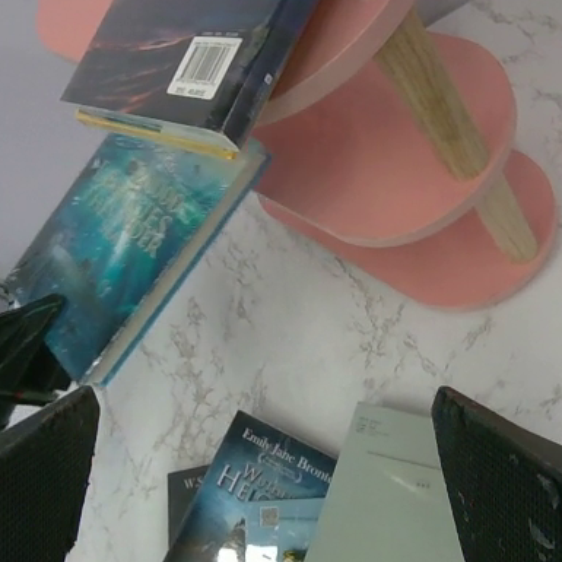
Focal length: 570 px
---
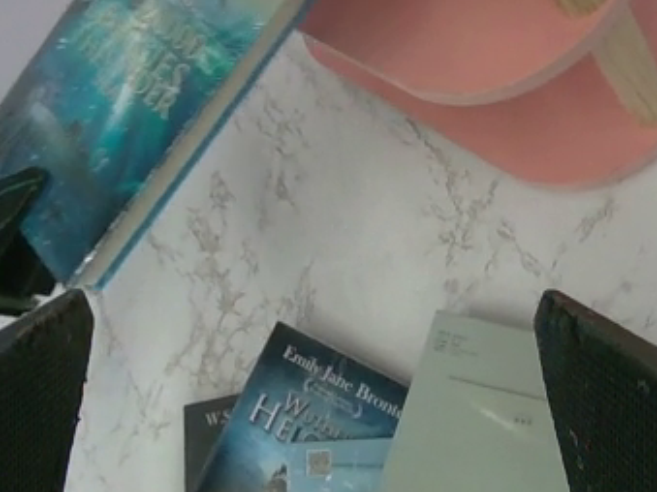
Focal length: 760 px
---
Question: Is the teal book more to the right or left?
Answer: left

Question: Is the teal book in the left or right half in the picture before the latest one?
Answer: left

